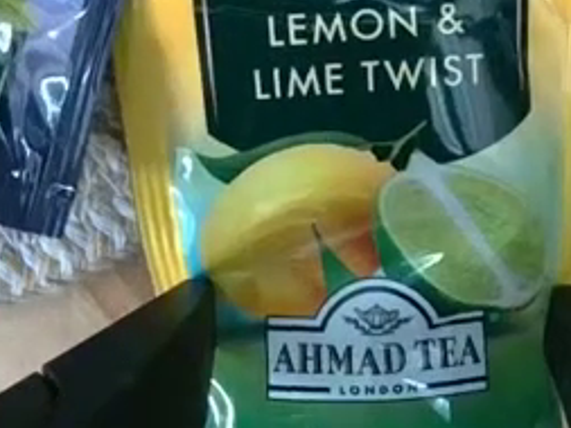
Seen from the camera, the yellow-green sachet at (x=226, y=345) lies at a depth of 10.1 cm.
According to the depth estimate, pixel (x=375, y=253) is 9.7 cm from the camera.
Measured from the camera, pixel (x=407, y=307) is 9.8 cm away.
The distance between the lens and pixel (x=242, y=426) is 10.1 cm.
